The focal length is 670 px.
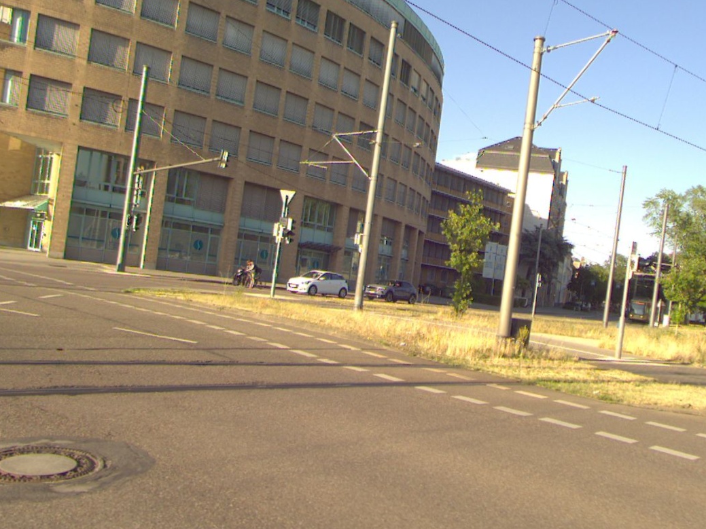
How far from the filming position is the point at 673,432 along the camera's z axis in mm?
8420

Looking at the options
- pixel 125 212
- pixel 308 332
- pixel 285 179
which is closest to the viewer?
pixel 308 332

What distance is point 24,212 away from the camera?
51874mm

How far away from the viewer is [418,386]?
979cm

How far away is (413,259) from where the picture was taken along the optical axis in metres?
70.7

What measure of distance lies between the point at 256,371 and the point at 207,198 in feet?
131

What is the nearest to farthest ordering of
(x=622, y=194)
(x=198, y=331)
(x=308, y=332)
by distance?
(x=198, y=331) < (x=308, y=332) < (x=622, y=194)

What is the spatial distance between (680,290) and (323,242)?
28.2m

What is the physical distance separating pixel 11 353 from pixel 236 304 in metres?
11.7

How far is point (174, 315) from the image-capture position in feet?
49.8

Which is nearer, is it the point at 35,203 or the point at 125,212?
the point at 125,212

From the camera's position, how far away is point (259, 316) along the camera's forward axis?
16813 mm

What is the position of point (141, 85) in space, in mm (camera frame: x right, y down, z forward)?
(-13413, -10991, 44103)

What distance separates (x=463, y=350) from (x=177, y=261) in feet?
116

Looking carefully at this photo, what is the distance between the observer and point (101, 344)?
32.1 ft

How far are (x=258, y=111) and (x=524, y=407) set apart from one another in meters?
42.7

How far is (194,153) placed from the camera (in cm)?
4616

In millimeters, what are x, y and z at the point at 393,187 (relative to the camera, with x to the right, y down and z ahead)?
(3869, -6892, 62885)

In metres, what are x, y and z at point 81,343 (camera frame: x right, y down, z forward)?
(-3.80, 1.07, 9.76)

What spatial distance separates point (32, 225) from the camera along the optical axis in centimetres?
5153

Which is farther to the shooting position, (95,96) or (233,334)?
(95,96)

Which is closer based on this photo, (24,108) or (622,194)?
(24,108)

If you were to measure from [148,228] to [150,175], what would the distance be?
11.2 feet
